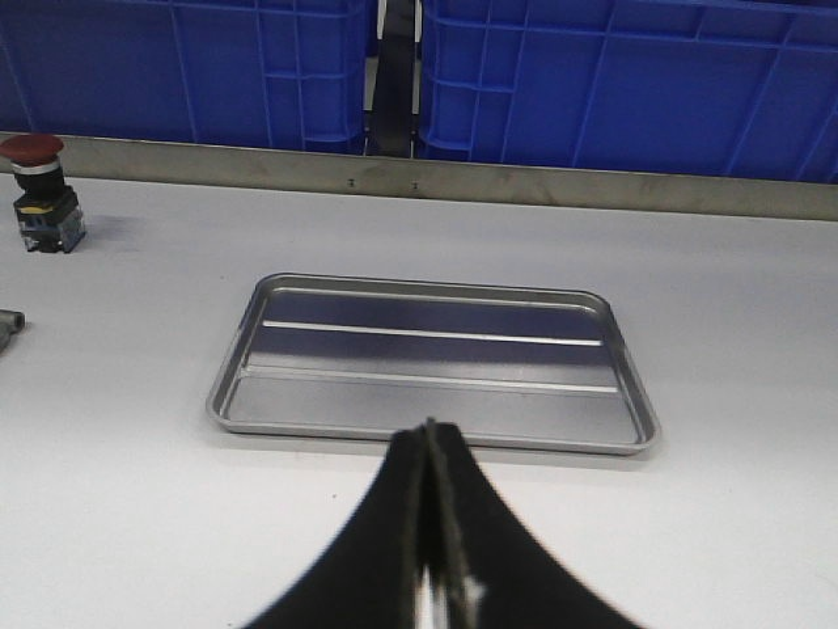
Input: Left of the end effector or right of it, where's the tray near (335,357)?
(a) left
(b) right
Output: (a)
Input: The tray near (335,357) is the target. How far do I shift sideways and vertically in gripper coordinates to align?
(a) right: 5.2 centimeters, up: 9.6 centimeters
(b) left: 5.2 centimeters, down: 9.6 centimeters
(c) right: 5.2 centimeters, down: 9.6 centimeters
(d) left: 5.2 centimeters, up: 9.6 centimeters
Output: (b)
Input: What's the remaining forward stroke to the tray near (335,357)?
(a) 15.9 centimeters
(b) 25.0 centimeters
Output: (b)
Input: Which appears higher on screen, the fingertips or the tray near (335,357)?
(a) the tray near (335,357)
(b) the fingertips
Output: (a)
